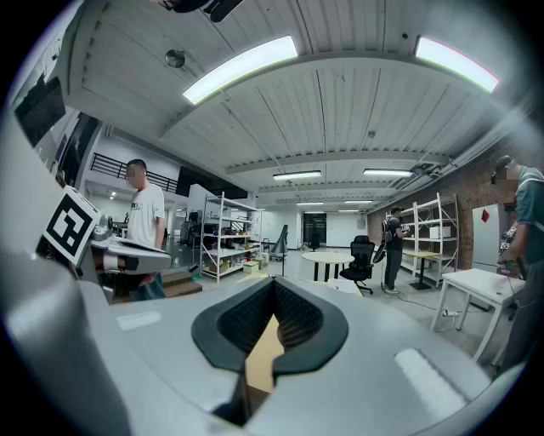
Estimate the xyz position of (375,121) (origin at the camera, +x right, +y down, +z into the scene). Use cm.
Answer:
(149.2, -142.1, 135.7)

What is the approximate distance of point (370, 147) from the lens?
6.530 ft

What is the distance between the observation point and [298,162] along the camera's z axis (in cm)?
258.2

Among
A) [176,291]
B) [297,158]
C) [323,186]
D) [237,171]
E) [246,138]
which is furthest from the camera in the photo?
[323,186]

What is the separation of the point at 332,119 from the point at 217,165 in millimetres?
2751

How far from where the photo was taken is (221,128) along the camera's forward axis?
1.811 m

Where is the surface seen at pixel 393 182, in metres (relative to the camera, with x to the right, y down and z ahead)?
(3.541, -1.015, 2.987)

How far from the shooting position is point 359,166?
9.056 feet

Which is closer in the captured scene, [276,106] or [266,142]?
[276,106]

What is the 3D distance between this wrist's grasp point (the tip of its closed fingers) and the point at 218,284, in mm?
2759

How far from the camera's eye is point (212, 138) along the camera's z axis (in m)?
2.062

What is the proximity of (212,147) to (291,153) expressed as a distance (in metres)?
1.687

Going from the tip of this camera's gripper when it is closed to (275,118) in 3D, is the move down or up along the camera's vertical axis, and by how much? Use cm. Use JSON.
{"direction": "up", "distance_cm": 151.3}

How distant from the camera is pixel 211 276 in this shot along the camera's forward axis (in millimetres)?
2555

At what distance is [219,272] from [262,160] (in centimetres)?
271.9

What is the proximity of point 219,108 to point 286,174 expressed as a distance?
6.152ft

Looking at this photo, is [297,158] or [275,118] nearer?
[275,118]

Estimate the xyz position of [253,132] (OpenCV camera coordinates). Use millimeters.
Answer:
(-374, -1441, 1955)

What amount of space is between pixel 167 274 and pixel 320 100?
372.6cm

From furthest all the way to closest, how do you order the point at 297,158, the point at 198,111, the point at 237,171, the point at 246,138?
the point at 237,171
the point at 297,158
the point at 246,138
the point at 198,111

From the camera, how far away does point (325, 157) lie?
93.60 inches

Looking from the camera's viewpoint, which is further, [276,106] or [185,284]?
[185,284]

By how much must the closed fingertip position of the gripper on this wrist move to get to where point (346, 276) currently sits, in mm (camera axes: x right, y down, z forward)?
(1230, 982, 1825)

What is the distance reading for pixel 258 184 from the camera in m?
4.511

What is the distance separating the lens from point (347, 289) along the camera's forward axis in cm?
73.4

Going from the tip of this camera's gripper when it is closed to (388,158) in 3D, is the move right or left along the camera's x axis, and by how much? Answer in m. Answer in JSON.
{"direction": "right", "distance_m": 2.234}

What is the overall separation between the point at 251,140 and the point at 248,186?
86.89 inches
